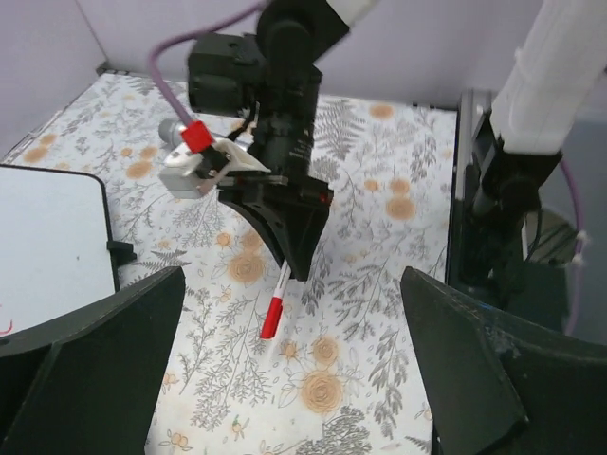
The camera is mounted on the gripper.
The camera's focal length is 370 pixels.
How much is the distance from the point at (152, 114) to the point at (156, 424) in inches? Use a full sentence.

From the point at (152, 114) to the point at (156, 424) it is 20.7 inches.

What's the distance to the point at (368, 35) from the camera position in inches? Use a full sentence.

The depth at the point at (368, 35) is 24.4 inches.

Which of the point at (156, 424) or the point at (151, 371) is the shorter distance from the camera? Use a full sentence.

Between the point at (156, 424) and the point at (151, 371), the one more in the foreground is the point at (151, 371).

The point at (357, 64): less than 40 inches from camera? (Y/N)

Y

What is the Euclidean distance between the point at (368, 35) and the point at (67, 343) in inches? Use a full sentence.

As the crow flies, the point at (368, 35) to the point at (67, 343) is 26.4 inches.

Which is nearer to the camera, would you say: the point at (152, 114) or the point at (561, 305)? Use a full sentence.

Comparing how far the point at (152, 114) and the point at (561, 305) are from the camera, the nearer is the point at (561, 305).

